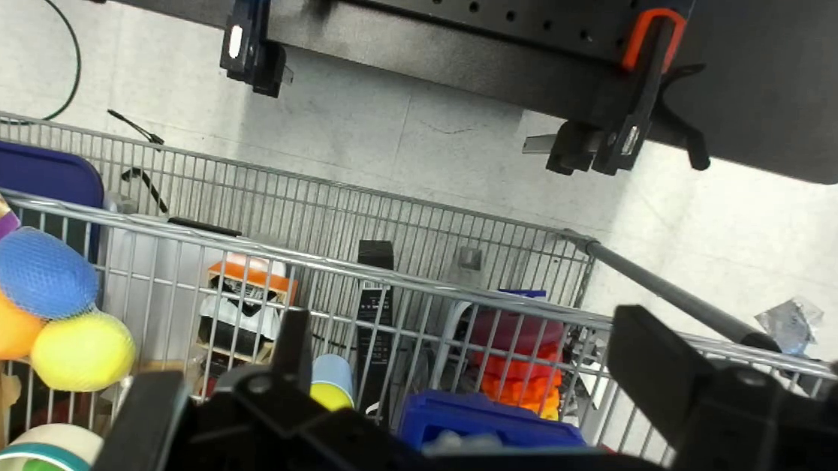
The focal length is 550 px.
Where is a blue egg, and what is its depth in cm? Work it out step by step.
Position in the image: (45, 276)
Endpoints: (19, 308), (65, 245)
Apparent size = √((65 − 19)² + (308 − 245)²) = 78 px
Actual size ≈ 5.8 cm
Distance from the camera = focal length × actual size ÷ apparent size = 550 × 5.8 ÷ 78 = 40.9 cm
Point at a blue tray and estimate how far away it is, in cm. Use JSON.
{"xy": [439, 411], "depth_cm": 42.3}
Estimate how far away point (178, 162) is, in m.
1.150
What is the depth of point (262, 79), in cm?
44.4
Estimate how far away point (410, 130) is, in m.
1.143
